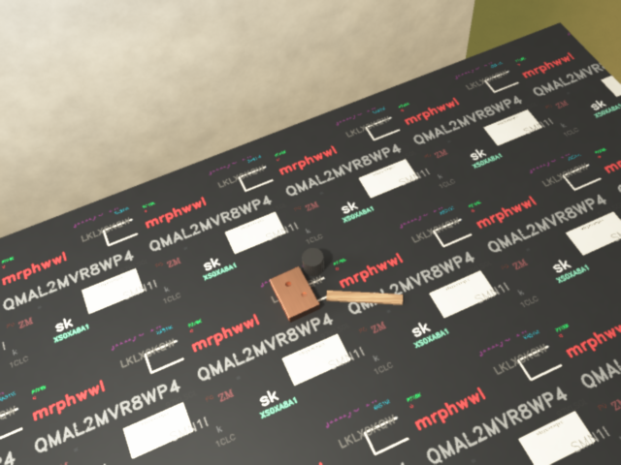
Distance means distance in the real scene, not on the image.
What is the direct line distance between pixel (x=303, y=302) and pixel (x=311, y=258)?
Roughly 59 millimetres.
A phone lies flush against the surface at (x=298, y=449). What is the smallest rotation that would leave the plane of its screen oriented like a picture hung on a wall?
Roughly 90°.
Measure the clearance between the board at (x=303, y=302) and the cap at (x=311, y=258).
Roughly 5 millimetres.
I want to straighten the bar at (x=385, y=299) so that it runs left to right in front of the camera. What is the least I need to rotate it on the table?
Roughly 5°.
